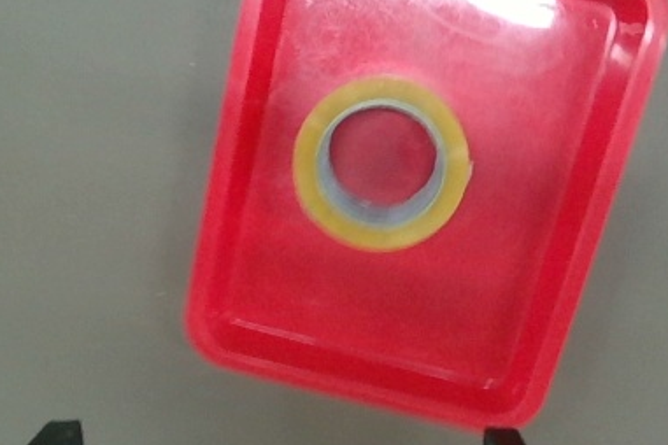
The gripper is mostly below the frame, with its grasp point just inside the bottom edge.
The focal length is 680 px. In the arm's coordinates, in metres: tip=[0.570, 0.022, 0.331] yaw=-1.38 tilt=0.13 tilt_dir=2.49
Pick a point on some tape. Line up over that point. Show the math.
Tape: at (358, 223)
Where the gripper would land: (358, 186)
Error right in the picture ≈ 0.001 m
Error up in the picture ≈ -0.022 m
Picture right, in the arm's axes = (cos(yaw), sin(yaw)) = (cos(-1.38), sin(-1.38)) = (0.190, -0.982)
Picture up, in the arm's axes = (-sin(yaw), cos(yaw)) = (0.982, 0.190)
Move = error right · picture right + error up · picture up = 0.001 · (0.190, -0.982) + (-0.022) · (0.982, 0.190) = (-0.021, -0.005) m
Target = tip + move = (0.570, 0.022) + (-0.021, -0.005) = (0.549, 0.017) m
Distance to move = √((-0.021)² + (-0.005)²) = 0.022 m
Lined up before moving (within 0.02 m)? 0.022 ≥ 0.02, so no
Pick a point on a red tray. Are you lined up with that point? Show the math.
Red tray: at (409, 42)
Where the gripper would land: (358, 186)
Error right in the picture ≈ 0.035 m
Error up in the picture ≈ 0.100 m
Picture right, in the arm's axes = (cos(yaw), sin(yaw)) = (cos(-1.38), sin(-1.38)) = (0.190, -0.982)
Picture up, in the arm's axes = (-sin(yaw), cos(yaw)) = (0.982, 0.190)
Move = error right · picture right + error up · picture up = 0.035 · (0.190, -0.982) + 0.100 · (0.982, 0.190) = (0.105, -0.015) m
Target = tip + move = (0.570, 0.022) + (0.105, -0.015) = (0.675, 0.007) m
Distance to move = √(0.105² + (-0.015)²) = 0.106 m
Lined up (within 0.02 m)? 0.106 ≥ 0.02, so no
